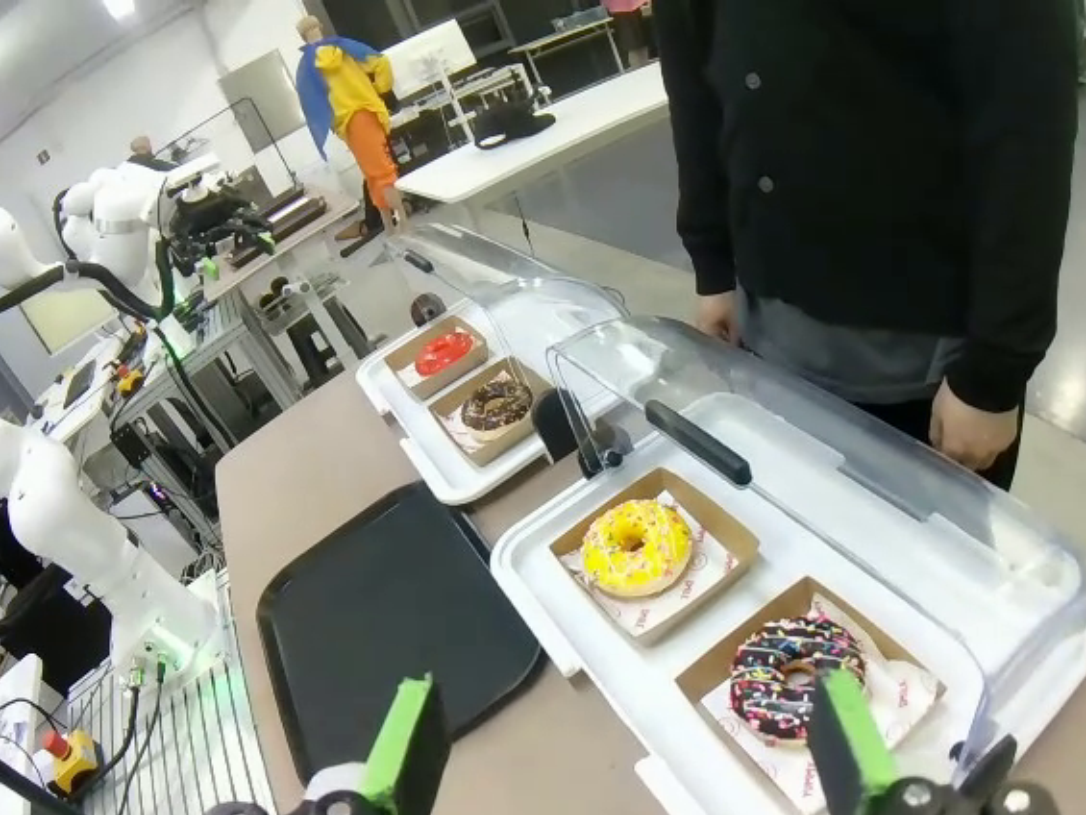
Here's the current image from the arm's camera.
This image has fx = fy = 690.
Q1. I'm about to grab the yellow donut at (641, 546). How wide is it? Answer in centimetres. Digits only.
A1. 9.1

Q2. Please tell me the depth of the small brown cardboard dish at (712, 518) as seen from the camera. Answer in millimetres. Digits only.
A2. 581

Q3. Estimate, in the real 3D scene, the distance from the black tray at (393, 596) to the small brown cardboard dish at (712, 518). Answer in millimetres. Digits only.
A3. 332

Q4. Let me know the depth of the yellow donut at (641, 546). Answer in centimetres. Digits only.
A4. 58.2

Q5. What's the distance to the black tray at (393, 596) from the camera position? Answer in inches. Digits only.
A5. 26.7

